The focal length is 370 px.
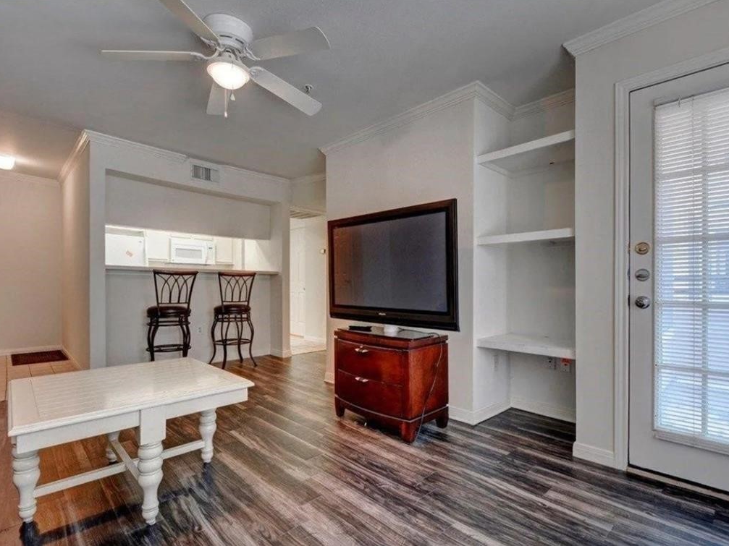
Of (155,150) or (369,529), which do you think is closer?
(369,529)

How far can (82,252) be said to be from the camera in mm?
3915

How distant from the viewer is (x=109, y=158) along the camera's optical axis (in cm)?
370

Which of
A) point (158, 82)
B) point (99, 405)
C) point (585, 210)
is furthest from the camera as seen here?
point (158, 82)

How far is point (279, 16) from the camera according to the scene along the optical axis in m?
1.99

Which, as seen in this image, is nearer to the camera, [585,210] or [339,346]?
[585,210]

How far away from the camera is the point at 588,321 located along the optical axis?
7.24 feet

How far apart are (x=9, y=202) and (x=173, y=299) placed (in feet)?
9.89

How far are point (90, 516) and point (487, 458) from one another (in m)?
2.06

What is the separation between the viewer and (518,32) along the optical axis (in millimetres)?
2151

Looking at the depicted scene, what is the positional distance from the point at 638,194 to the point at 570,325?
3.70 ft

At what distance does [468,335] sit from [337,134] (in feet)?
7.49

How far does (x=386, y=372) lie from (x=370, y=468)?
614 mm

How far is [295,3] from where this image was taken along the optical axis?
1.89 meters

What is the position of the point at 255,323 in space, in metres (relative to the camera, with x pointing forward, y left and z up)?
(5.27, 1.57, -0.73)

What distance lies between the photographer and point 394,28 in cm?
211

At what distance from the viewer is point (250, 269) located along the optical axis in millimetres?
6248

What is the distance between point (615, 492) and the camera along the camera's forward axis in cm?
185

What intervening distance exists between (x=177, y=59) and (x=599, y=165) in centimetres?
249

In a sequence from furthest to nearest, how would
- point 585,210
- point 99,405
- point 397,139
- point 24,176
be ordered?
point 24,176 → point 397,139 → point 585,210 → point 99,405

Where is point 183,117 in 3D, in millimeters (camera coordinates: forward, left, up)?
(3240, 1602, 1379)

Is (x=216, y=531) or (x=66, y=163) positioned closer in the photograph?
(x=216, y=531)

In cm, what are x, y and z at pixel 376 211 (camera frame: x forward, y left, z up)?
(339, -11, 57)
